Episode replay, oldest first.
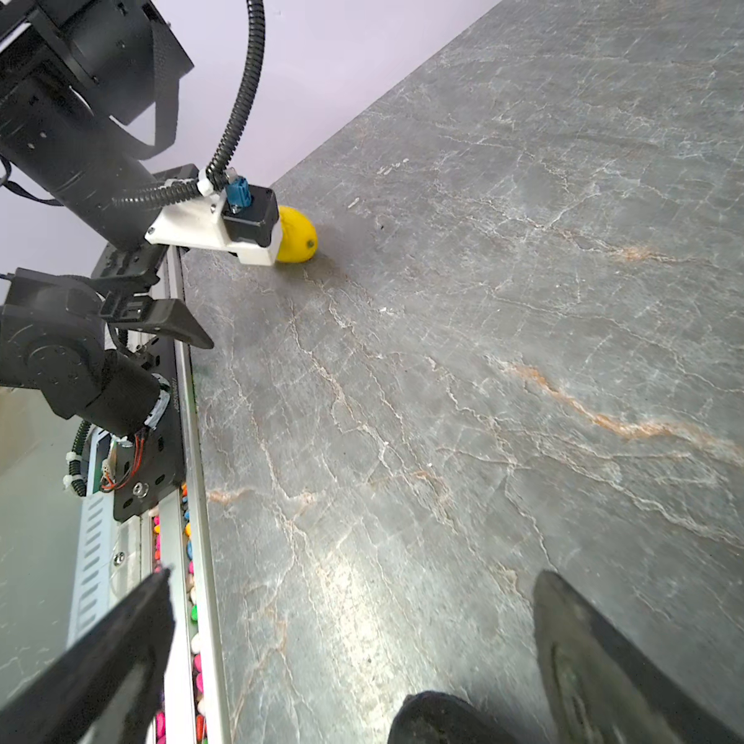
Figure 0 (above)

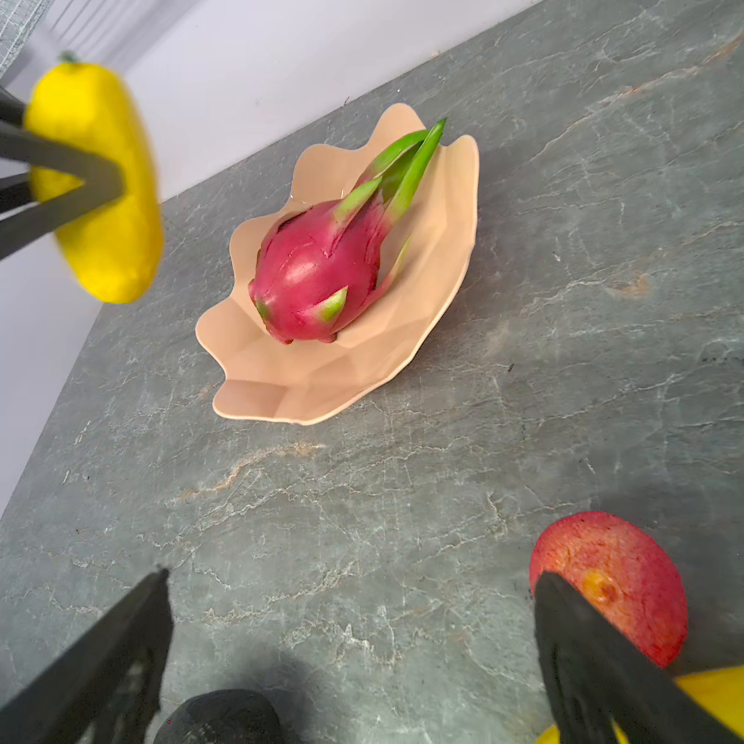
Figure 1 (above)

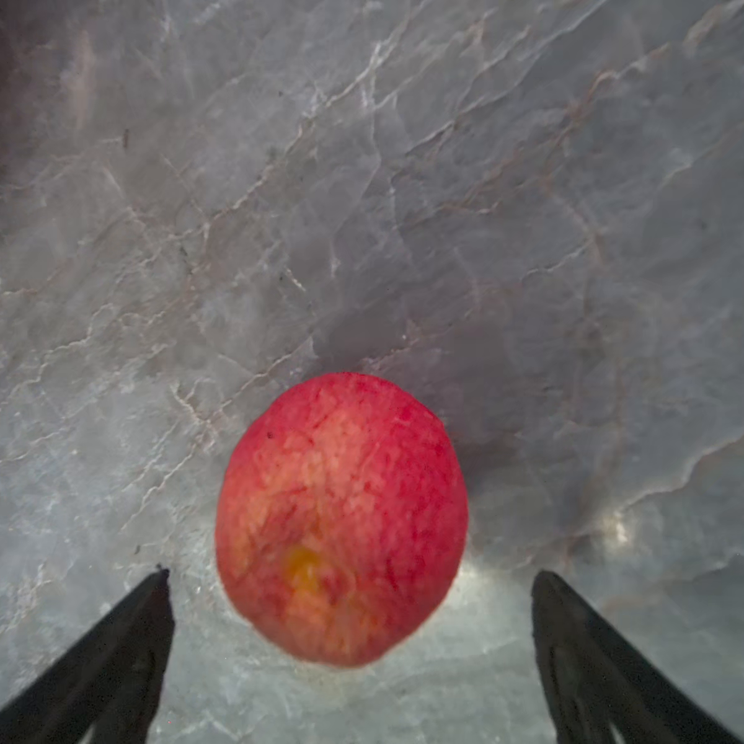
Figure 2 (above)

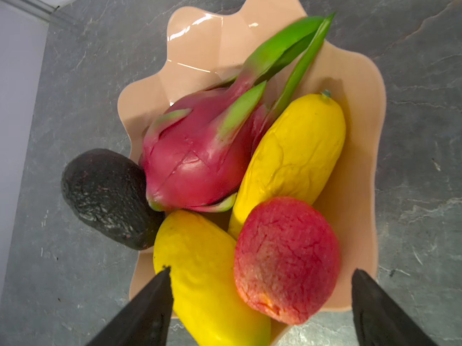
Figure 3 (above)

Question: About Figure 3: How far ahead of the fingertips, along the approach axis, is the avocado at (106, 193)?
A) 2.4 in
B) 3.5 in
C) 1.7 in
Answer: B

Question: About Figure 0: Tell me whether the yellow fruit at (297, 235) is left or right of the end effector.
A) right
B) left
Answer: B

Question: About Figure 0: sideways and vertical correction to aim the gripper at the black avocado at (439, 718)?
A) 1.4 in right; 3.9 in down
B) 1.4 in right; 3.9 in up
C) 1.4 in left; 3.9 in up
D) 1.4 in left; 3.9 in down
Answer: A

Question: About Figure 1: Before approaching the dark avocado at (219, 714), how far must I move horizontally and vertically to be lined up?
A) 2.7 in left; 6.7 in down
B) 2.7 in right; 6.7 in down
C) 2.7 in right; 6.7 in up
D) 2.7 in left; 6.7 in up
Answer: A

